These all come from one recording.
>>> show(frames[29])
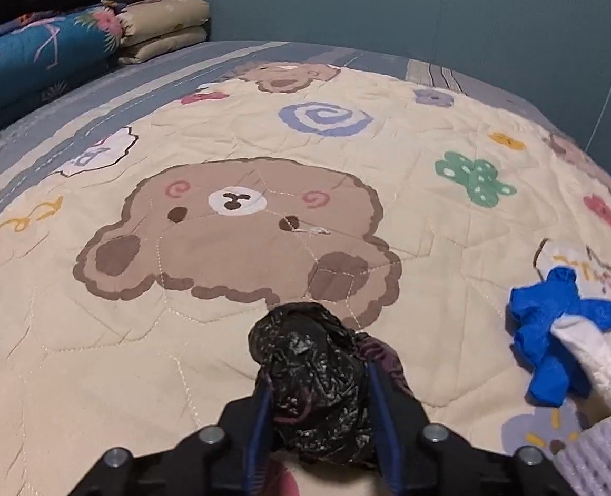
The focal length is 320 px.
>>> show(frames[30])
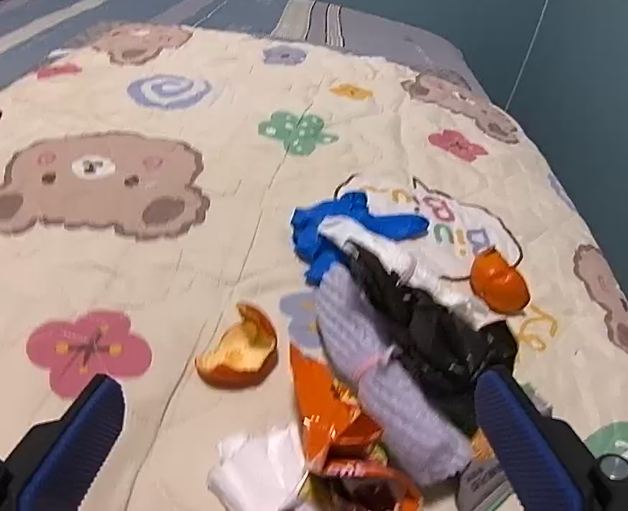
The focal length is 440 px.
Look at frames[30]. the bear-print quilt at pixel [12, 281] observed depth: 277 mm.
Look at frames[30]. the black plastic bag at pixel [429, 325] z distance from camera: 232 mm.
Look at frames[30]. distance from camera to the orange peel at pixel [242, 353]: 275 mm.
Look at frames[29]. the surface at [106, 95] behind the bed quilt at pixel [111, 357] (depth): 556 mm.
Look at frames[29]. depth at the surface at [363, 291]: 194 mm.
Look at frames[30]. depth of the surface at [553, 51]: 1332 mm.
